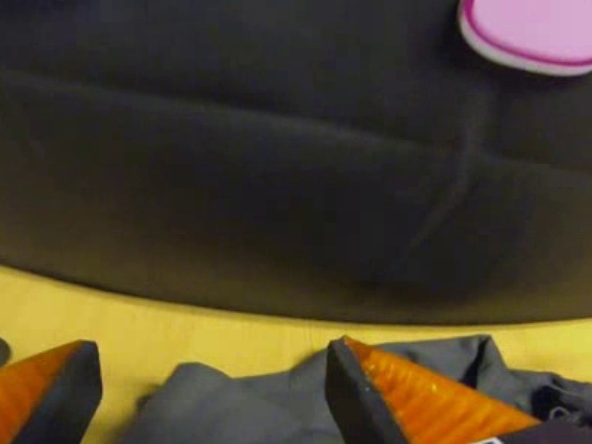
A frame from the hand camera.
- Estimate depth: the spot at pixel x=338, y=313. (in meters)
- 0.432 metres.
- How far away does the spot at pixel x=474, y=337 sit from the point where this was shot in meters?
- 0.455 metres.
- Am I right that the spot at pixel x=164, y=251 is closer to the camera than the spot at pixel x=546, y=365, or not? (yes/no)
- Yes.
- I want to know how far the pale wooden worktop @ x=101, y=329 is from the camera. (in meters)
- 0.410 metres.
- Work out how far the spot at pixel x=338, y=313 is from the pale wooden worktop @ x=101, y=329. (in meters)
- 0.221 metres.
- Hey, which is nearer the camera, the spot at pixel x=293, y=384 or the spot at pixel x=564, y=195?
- The spot at pixel x=564, y=195.
